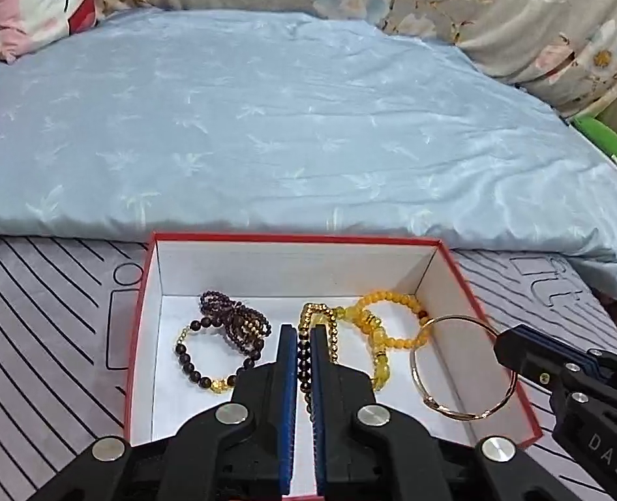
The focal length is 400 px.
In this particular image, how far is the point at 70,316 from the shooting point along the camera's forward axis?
0.882 feet

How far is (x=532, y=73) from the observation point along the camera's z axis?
3.313 feet

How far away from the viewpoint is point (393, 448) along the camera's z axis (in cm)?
6.6

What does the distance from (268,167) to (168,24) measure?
62.0cm

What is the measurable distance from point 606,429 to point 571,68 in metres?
1.25

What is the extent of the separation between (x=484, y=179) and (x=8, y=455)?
1.901 feet

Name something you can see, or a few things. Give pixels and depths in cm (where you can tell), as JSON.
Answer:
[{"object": "folded pale blue quilt", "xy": [289, 135], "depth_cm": 47.6}, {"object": "gold bead chain", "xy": [318, 316]}, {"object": "red box", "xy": [140, 329], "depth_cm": 21.4}, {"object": "dark bead bracelet", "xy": [213, 351]}, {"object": "thin gold bangle", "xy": [458, 367]}]

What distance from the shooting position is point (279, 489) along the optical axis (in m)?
0.06

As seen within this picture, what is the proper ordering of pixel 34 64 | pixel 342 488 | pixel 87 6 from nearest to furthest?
1. pixel 342 488
2. pixel 34 64
3. pixel 87 6

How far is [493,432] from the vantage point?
23.5 cm

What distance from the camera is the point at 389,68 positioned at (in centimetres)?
79.6

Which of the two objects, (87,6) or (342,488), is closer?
(342,488)

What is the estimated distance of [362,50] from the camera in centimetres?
86.1

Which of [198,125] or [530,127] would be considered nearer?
[198,125]

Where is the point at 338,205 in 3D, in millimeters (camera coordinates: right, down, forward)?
(29, -43, 383)

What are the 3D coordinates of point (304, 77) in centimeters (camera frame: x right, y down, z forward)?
(-0.7, -30.2, 65.6)

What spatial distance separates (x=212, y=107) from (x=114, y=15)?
0.62 meters

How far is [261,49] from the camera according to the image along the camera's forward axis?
0.74 metres
